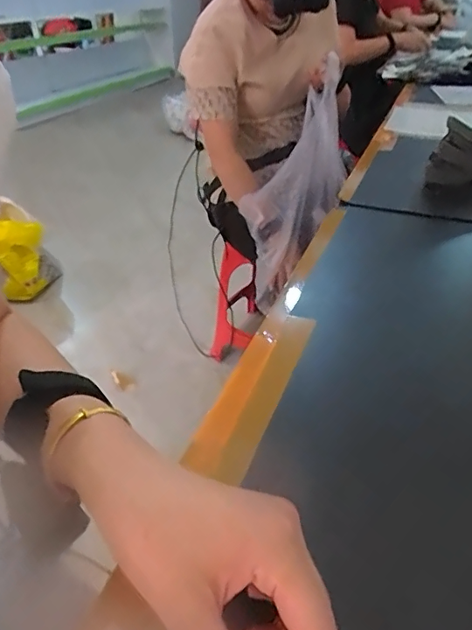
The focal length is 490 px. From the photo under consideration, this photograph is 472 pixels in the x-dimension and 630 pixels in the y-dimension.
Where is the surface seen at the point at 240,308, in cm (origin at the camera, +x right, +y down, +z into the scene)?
(1.7, -2.4, 178.9)

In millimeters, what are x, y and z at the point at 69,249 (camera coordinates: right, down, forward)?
(-717, -280, 2117)

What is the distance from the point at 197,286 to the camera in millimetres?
1785

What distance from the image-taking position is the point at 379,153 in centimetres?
98.8

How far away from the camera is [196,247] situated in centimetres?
187.0

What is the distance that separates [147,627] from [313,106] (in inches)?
39.93

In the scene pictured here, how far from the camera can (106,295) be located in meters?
2.056

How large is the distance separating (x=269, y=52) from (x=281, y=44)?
3.1 cm

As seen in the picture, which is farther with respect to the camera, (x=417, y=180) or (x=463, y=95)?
(x=463, y=95)

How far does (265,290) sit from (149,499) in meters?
0.903

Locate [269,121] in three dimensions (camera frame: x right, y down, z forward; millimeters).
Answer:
(78, -447, 1135)

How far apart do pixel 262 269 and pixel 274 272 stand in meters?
0.029

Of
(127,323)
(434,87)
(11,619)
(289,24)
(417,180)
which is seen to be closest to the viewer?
(11,619)

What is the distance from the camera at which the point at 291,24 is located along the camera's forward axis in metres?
1.104

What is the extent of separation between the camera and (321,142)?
1.001 metres

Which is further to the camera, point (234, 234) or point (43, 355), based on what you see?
point (234, 234)

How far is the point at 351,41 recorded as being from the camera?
2.006 meters

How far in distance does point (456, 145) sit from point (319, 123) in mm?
326

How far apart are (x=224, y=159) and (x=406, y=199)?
1.399 ft

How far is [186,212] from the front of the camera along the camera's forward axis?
1.899 meters

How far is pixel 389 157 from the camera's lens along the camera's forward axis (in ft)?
3.154

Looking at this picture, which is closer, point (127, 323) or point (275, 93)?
point (275, 93)

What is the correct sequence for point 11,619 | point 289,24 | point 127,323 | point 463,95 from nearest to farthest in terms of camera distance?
point 11,619, point 289,24, point 463,95, point 127,323
